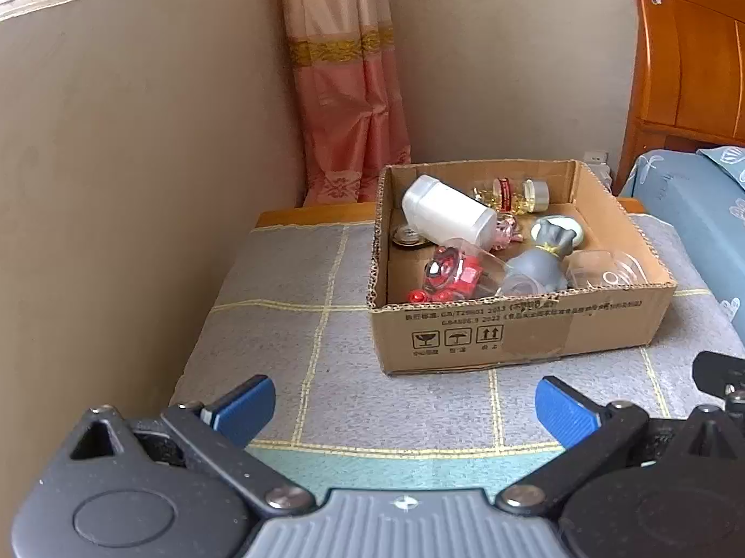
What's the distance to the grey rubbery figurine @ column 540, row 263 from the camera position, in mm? About 338 mm from the camera.
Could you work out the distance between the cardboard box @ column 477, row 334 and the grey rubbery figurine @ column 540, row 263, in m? Just about 0.094 m.
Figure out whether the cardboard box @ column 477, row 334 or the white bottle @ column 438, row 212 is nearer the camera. That's the cardboard box.
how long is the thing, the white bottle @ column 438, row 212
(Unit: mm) Around 95 mm long.
